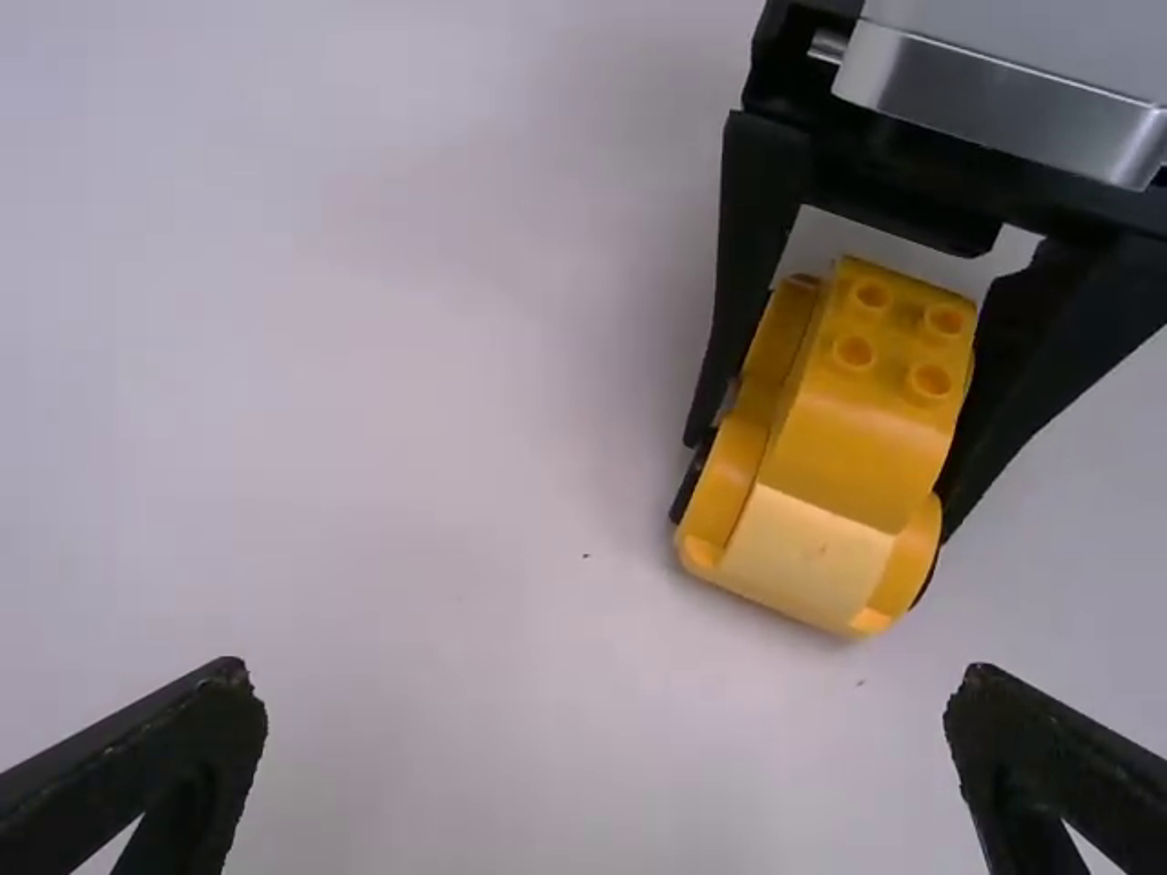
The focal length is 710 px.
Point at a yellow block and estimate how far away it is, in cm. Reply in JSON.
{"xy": [812, 518], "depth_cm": 15.6}
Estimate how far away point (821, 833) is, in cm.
16.2
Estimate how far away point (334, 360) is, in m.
0.208
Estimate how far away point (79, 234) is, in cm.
22.3
